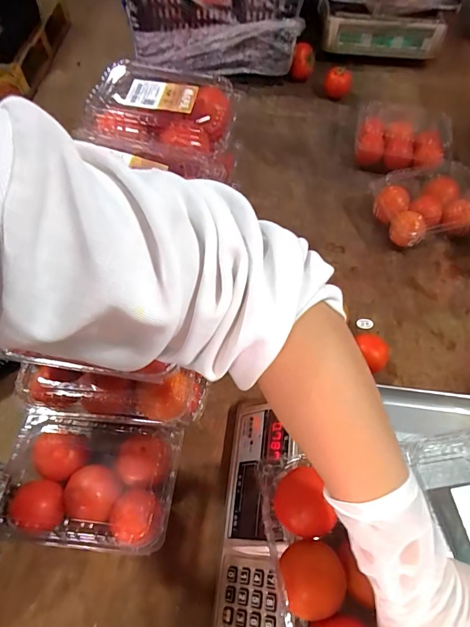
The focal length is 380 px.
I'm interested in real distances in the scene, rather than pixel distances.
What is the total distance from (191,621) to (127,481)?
180 millimetres

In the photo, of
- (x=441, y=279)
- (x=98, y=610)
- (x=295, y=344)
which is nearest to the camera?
(x=295, y=344)

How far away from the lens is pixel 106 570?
0.45 meters

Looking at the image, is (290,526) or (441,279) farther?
(441,279)

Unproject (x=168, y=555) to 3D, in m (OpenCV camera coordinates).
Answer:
(-0.084, 0.309, 0.456)

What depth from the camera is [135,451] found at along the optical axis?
45.7 cm

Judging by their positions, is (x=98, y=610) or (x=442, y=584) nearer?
(x=442, y=584)

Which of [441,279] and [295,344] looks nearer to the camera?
[295,344]

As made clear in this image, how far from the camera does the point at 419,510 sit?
0.725 feet

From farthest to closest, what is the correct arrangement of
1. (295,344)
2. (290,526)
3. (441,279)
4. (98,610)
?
(441,279) > (98,610) > (290,526) > (295,344)

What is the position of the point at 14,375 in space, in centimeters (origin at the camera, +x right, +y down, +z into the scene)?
(-24.3, 7.1, 42.6)

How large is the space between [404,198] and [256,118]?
0.43 metres

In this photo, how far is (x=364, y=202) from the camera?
2.524 ft

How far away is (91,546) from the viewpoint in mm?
403

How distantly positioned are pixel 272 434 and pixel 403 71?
1.07 meters

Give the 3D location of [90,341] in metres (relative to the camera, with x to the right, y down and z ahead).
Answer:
(-0.072, 0.015, 0.194)

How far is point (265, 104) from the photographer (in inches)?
38.30

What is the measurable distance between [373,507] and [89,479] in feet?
1.19

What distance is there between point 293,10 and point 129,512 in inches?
40.77

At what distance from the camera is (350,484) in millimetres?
217

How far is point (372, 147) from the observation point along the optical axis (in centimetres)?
82.4

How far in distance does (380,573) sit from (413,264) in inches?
24.14

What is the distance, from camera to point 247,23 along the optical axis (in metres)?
0.88
